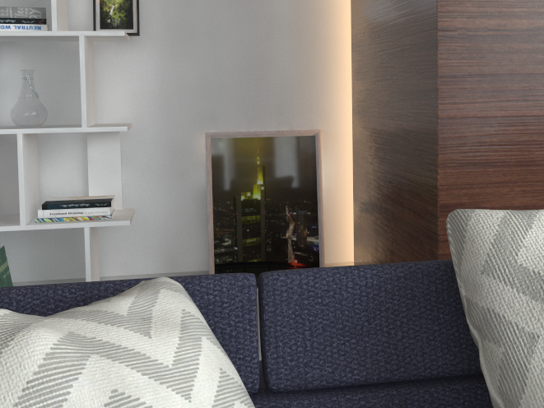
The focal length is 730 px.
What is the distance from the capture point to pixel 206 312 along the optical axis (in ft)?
3.43

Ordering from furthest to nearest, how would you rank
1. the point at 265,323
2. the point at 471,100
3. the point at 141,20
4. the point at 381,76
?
the point at 141,20 > the point at 381,76 > the point at 471,100 > the point at 265,323

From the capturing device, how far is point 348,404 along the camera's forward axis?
105 centimetres

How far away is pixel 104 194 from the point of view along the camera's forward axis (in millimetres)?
3069

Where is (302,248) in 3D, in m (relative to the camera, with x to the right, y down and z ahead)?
(0.13, 0.19, 3.19)

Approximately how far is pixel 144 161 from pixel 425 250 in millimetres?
1384

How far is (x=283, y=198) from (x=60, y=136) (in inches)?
37.9

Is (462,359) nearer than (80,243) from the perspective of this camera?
Yes

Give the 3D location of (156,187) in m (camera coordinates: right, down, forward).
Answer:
(-0.49, -0.07, 3.13)

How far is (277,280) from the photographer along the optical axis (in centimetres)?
106

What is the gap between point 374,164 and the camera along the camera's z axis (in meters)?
2.74

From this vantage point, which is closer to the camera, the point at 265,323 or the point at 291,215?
the point at 265,323

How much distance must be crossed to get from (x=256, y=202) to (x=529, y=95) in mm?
1400

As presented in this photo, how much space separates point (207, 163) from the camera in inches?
122

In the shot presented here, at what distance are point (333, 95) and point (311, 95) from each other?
0.33 ft

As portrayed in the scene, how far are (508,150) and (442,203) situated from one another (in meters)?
0.25

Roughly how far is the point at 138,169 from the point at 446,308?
2.20m

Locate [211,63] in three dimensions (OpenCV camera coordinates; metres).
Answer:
(-0.26, -0.60, 3.08)

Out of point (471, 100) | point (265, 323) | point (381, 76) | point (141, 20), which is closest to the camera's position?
point (265, 323)

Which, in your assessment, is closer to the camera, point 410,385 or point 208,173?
point 410,385

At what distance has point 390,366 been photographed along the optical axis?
3.50 feet

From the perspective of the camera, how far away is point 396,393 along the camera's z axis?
1.06 m

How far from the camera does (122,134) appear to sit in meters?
3.08
